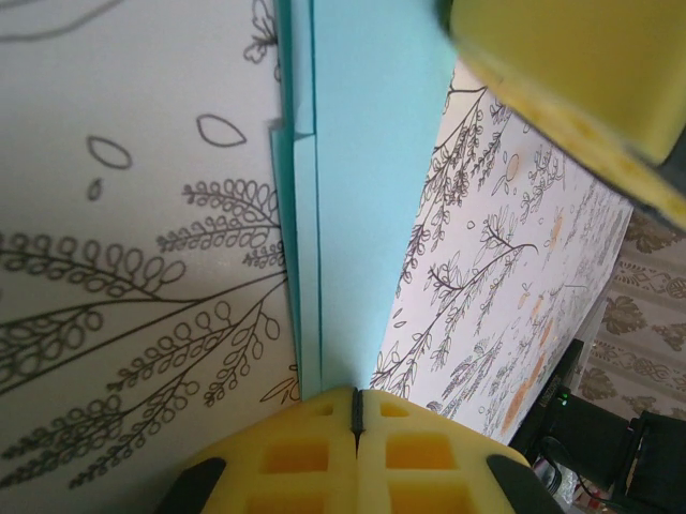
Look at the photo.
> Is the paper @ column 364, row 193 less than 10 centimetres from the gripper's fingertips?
Yes.
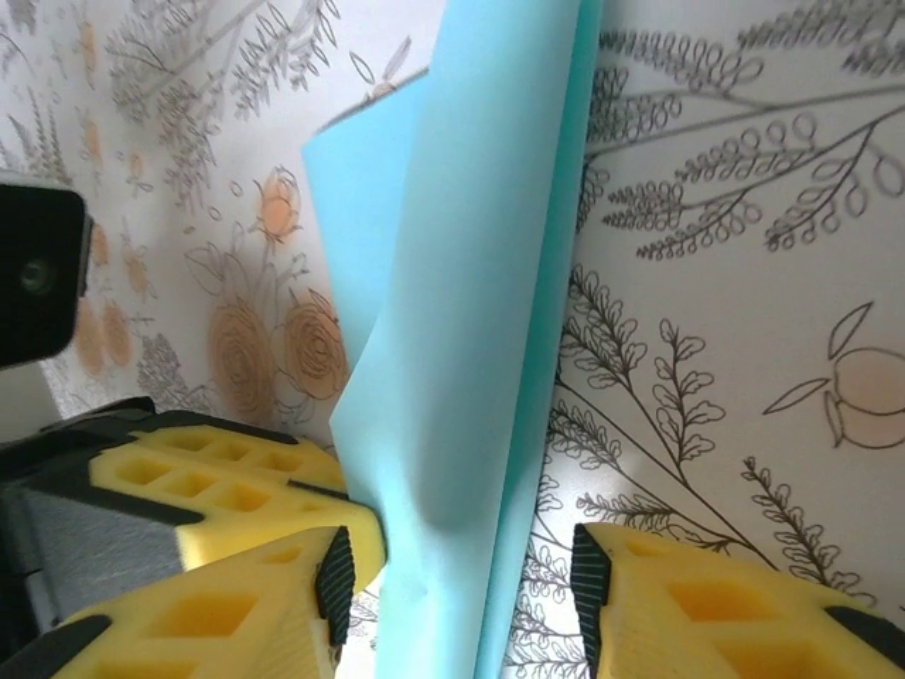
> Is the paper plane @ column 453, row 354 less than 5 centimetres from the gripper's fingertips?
Yes.
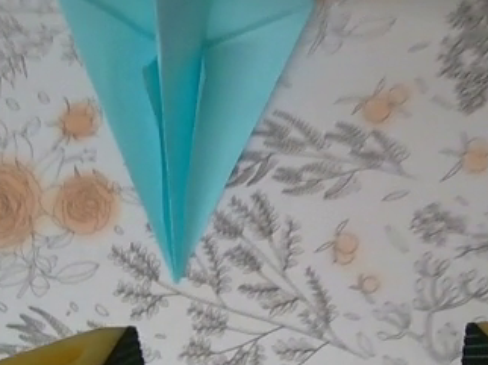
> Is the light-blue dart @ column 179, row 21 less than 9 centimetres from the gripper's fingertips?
No.
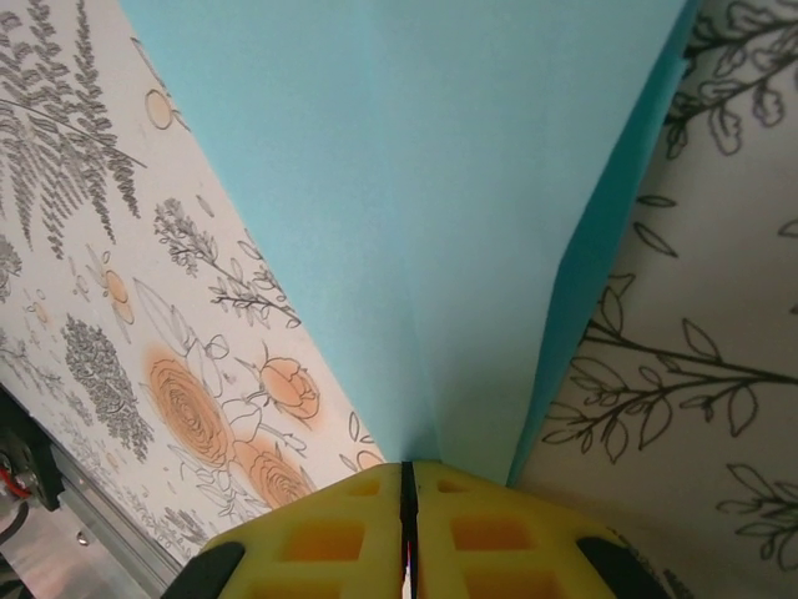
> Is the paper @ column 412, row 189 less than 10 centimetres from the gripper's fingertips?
Yes.
